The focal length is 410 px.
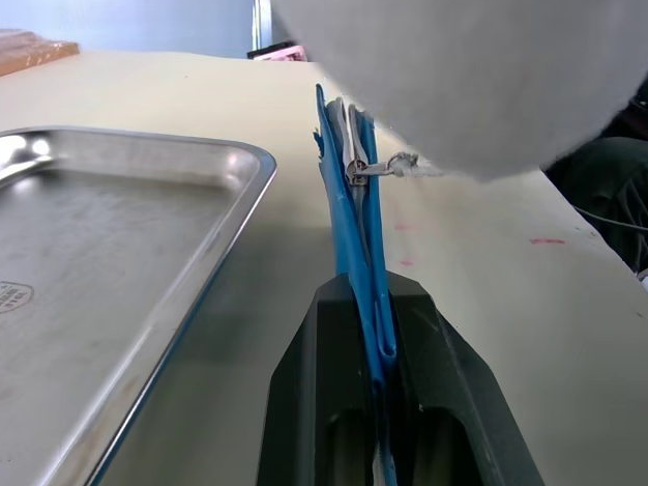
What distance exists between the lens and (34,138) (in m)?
0.28

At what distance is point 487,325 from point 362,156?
10.9 centimetres

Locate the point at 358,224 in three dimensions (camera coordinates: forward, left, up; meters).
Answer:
(0.092, -0.008, 0.004)

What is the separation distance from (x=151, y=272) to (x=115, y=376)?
0.204ft

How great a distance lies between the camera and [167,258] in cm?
20.5

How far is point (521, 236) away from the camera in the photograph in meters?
0.24

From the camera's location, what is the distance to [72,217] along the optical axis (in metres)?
0.24

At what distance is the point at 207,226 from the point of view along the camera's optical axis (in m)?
0.23

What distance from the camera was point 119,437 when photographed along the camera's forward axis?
4.17 inches

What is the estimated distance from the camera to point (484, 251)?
224mm

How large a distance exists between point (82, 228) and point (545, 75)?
9.31 inches

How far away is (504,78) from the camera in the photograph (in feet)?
0.23

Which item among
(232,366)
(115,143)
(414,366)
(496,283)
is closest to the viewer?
(414,366)

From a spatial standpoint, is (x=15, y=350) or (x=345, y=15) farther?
(x=15, y=350)

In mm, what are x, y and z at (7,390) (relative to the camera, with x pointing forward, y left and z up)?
(142, 111, -52)

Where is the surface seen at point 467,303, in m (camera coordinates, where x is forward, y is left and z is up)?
(0.188, -0.066, -0.028)

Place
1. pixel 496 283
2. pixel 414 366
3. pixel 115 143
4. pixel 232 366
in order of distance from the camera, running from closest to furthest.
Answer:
pixel 414 366
pixel 232 366
pixel 496 283
pixel 115 143

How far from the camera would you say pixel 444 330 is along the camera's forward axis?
6.6cm

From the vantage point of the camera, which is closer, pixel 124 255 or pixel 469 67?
pixel 469 67

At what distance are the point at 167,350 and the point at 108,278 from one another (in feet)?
0.28

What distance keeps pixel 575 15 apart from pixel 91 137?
29.8cm

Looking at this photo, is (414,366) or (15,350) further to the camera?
(15,350)

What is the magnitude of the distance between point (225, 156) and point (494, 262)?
180mm
